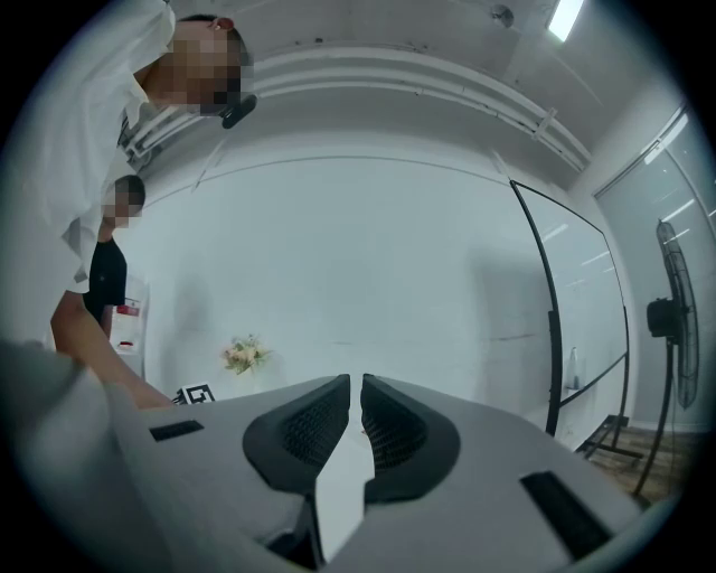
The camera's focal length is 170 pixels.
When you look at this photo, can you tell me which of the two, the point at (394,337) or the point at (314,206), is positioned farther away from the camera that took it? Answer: The point at (314,206) is farther.
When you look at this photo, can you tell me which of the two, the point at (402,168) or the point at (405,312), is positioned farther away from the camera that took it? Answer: The point at (402,168) is farther.
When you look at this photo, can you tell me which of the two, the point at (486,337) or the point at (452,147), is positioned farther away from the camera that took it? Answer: The point at (452,147) is farther.
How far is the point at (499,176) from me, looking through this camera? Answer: I'd estimate 1003mm.
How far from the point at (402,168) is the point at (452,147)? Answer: I'd say 685mm.
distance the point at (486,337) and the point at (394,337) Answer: About 442mm, straight-line.
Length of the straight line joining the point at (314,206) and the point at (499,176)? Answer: Approximately 1479mm.
